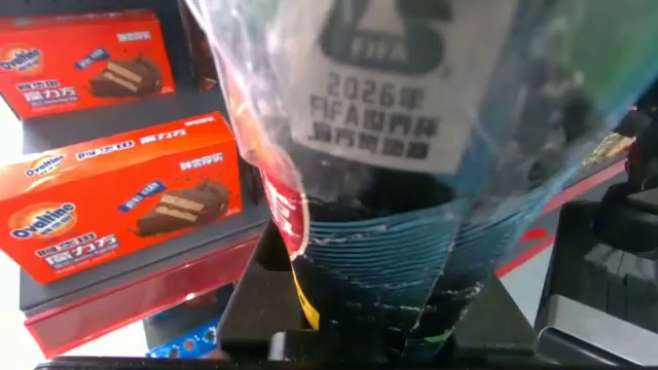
[request] I'd like the distance from the camera to the spot at (142,17). I need it in centimetres. Reply in plain English.
[reply] The spot at (142,17) lies at roughly 28 centimetres from the camera.
[request] So how far away from us is the spot at (92,21) in this picture (centimetres)? Reply in plain English.
[reply] The spot at (92,21) is at a depth of 27 centimetres.
[request] At what distance from the camera does the spot at (51,22) appear (centimetres)? Reply in plain English.
[reply] Measured from the camera, the spot at (51,22) is 26 centimetres away.
[request] Between the spot at (92,21) and the spot at (142,17), what's the distance (centimetres)? Reply in plain English.
[reply] From the spot at (92,21) to the spot at (142,17) it is 4 centimetres.
